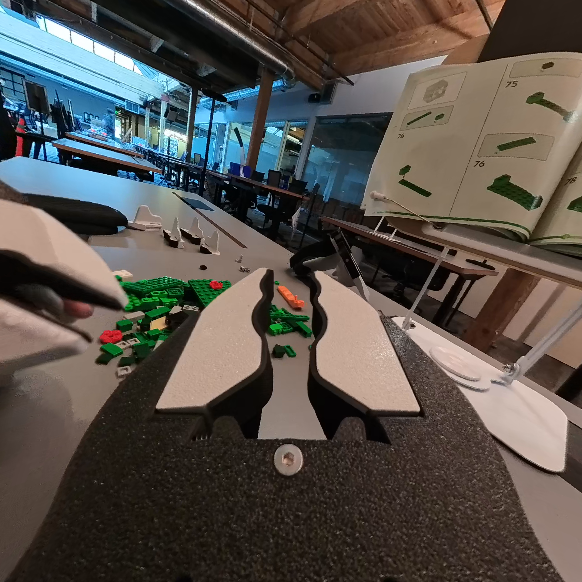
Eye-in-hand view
Operator: Estimate the camera's range to the open instruction booklet at (488, 151). No need to be exact. Reply in plain English.
Robot: Close to 25 centimeters.
Operator: How far off is the headset at (315, 261) from whoever took this picture? No need to be exact. Reply in plain English.
Robot: About 50 centimeters.
Operator: From the camera's point of view, how much farther is point (429, 249) than point (356, 392)? No need to be exact. Reply in plain English.
Robot: Approximately 175 centimeters.
Operator: Which is the closer of the two, point (475, 293) or point (249, 311)? Reply in plain English.
Robot: Point (249, 311) is closest.
Operator: What's the z-distance of point (99, 213) from the camera? No need to be exact. Reply in plain English.
Robot: Point (99, 213) sits about 49 centimeters away.
Operator: So how far is the headset at (315, 261) from the open instruction booklet at (488, 151)? No need to be exact. Reply in plain English.
Robot: Just about 30 centimeters.
Operator: Answer this for the image: point (25, 0) closer to the camera than point (107, 468)?
Robot: no
